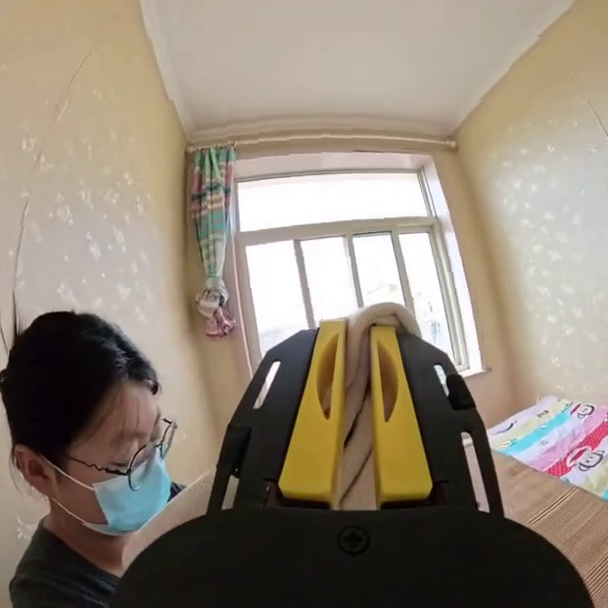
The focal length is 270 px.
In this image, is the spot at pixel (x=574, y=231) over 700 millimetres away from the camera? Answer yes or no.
yes
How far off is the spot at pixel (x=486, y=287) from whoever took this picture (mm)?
Its depth is about 1849 millimetres.
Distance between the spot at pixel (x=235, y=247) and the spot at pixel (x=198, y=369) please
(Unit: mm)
They're about 902 millimetres apart.
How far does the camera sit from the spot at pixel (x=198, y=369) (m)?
1.59 metres or so.
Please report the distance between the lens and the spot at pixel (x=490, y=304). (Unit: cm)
It's roughly 182 centimetres from the lens.
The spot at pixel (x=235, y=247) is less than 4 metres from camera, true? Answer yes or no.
yes
